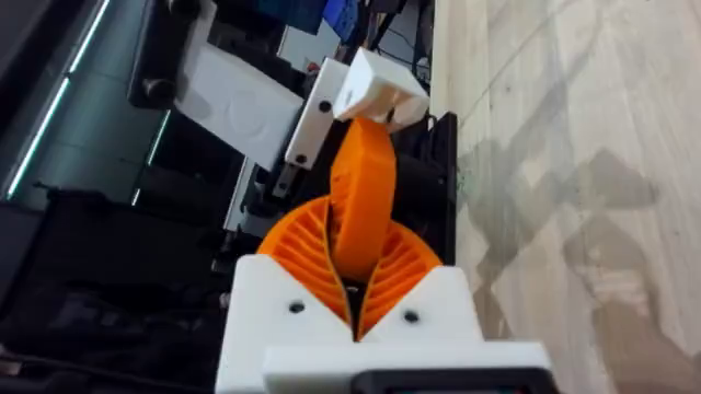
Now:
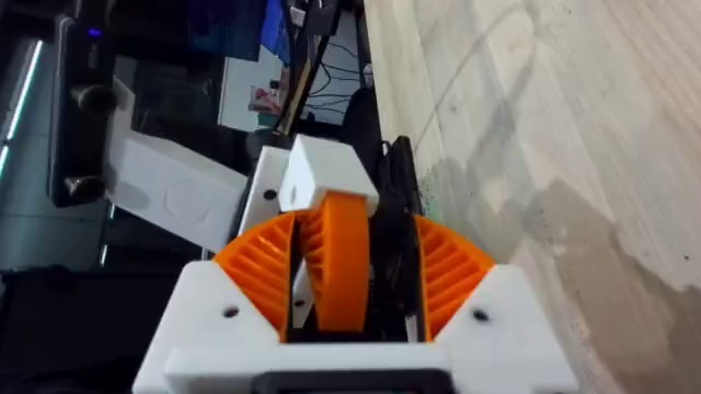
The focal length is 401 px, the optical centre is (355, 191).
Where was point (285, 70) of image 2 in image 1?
[341, 48]
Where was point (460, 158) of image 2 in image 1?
[505, 136]
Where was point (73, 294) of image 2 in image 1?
[108, 220]
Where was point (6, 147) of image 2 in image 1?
[66, 79]
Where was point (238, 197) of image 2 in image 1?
[296, 117]
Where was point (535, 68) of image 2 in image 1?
[599, 51]
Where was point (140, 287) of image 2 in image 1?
[168, 226]
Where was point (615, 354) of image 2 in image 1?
[624, 322]
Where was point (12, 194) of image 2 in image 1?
[65, 123]
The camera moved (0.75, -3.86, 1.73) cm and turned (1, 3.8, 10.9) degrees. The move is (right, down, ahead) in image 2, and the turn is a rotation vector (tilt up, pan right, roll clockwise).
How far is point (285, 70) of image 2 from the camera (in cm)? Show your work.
Same point in image 1: (341, 48)
Lens distortion: small
With the camera's turn undone = (341, 48) rotated by (-1, -3.8, -10.9) degrees = (288, 63)
Shift in y = 63 - 70 = -7 px, too small to triangulate
Depth by eye: about 230.0 cm
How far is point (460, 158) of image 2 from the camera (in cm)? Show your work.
Same point in image 1: (505, 136)
Lens distortion: small
With the camera's turn undone = (505, 136) rotated by (-1, -3.8, -10.9) degrees = (463, 120)
Shift in y = 120 - 158 = -38 px
Pixels from centre = 120 - 191 = -71 px
Depth = (focal length * move down - pixels from centre * move ahead) / shift = (401 * (-3.86) - (-71) * 1.73) / (-38) = (-1547.86 - (-122.83)) / (-38) = -1425.03 / (-38) = 37.5 cm
